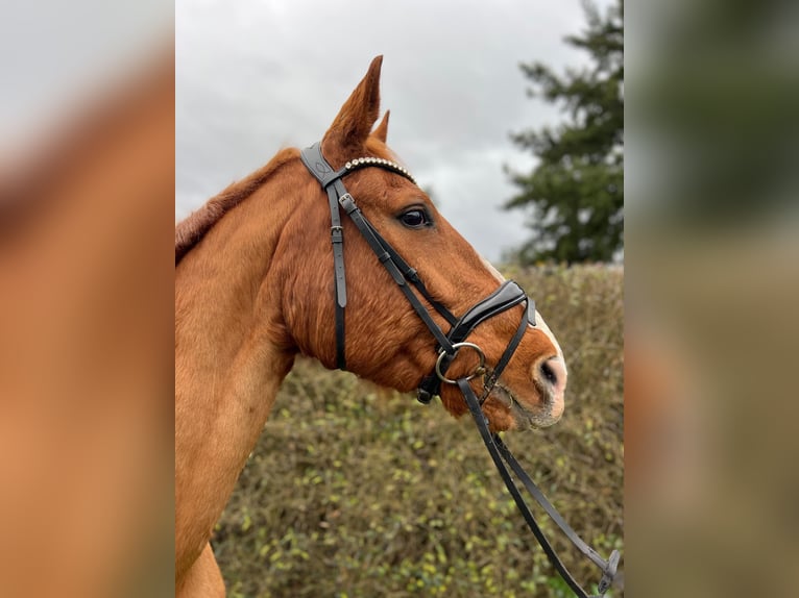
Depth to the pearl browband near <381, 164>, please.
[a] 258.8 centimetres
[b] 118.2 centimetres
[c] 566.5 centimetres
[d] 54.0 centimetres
[b]

